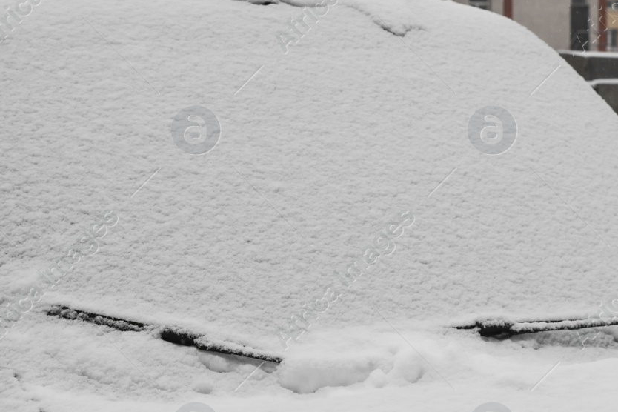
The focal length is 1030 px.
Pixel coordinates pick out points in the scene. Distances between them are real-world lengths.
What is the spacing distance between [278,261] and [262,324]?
156 mm

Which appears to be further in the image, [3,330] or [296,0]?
[296,0]

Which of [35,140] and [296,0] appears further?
[296,0]

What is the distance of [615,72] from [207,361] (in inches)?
1144

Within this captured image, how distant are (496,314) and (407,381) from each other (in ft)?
1.09

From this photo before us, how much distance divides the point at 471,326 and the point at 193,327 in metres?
0.57

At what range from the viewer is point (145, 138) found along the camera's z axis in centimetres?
215

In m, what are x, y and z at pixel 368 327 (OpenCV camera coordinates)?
(0.12, 0.24, 1.98)

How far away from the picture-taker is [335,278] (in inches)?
80.2

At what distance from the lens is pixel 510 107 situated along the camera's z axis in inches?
106

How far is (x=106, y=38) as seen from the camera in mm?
2350

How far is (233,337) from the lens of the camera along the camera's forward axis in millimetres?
1880

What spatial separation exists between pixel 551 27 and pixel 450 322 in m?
38.7

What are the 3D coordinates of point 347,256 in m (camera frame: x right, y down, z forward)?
(0.08, 0.10, 2.08)

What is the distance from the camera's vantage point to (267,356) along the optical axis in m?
1.86

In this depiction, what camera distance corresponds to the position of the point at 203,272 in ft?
6.46

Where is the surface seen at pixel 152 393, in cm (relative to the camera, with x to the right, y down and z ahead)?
(-27, 32, 176)

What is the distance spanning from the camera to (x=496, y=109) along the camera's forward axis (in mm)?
2640

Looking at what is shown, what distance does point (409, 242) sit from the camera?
217 cm

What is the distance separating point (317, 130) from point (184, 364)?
72 centimetres
